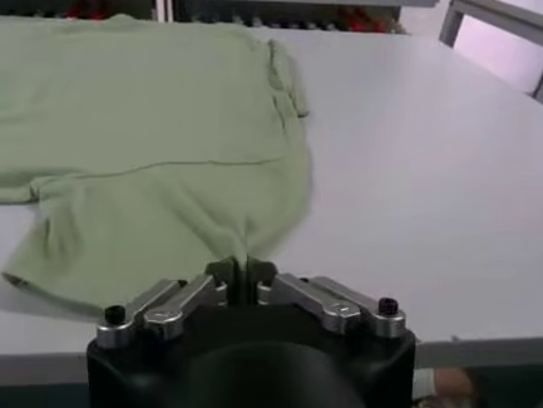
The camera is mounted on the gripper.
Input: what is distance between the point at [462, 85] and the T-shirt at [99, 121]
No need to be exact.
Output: approx 42 centimetres
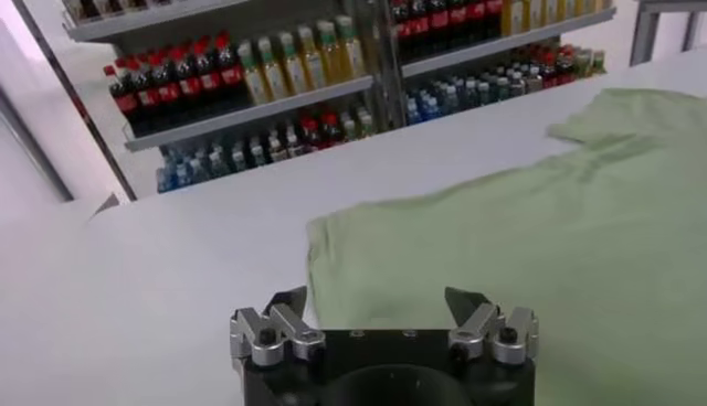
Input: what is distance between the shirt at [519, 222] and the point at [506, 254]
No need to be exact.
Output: approx 4 centimetres
